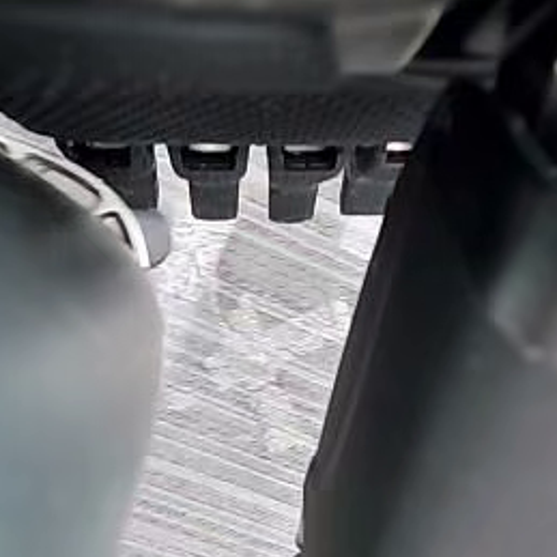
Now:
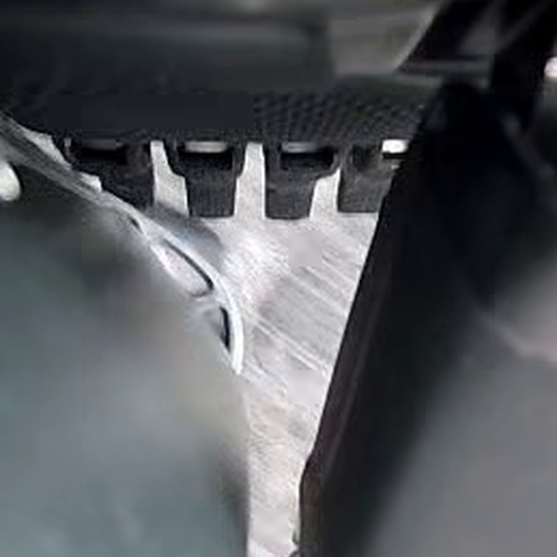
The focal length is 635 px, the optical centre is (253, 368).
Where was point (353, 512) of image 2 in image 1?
on the gripper
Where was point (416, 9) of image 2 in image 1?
on the gripper
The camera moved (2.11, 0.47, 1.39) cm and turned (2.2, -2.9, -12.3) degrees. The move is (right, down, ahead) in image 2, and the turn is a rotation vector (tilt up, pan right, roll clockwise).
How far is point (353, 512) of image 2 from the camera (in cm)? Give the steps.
In image 1: it moves with the camera, so can't triangulate
Depth ≈ 6.3 cm
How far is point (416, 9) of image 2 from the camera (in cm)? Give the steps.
In image 1: it moves with the camera, so can't triangulate
Depth ≈ 4.7 cm
